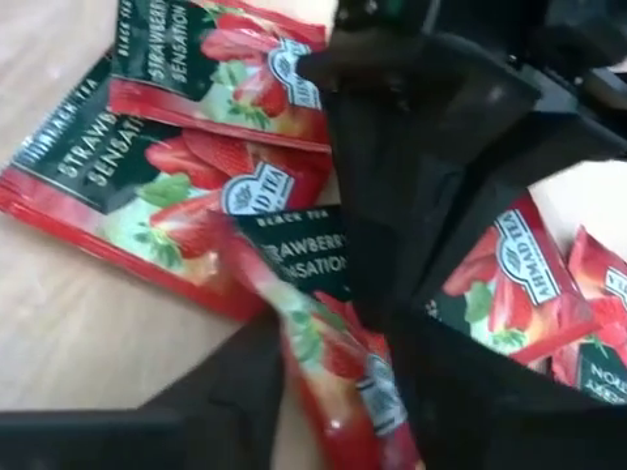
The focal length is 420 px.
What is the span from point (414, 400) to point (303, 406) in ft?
0.108

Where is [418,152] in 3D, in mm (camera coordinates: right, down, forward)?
(25, -20, 103)

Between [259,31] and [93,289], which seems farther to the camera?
[259,31]

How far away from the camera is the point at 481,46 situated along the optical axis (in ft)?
0.311

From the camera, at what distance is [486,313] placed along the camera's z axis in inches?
5.14

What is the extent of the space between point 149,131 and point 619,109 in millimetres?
133

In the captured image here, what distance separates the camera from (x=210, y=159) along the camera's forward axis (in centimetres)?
12.1

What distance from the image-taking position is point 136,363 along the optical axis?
98 millimetres

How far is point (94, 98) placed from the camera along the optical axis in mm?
116

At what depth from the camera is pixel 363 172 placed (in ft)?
0.361

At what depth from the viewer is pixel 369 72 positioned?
0.097 m

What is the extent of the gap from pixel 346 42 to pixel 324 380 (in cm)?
8.1

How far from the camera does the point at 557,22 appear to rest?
9.0cm

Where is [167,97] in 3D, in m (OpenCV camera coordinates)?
(-0.043, -0.040, 0.122)

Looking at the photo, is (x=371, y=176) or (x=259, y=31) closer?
(x=371, y=176)

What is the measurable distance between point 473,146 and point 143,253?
0.279 ft

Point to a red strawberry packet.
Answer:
(323, 353)

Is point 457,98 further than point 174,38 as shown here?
No
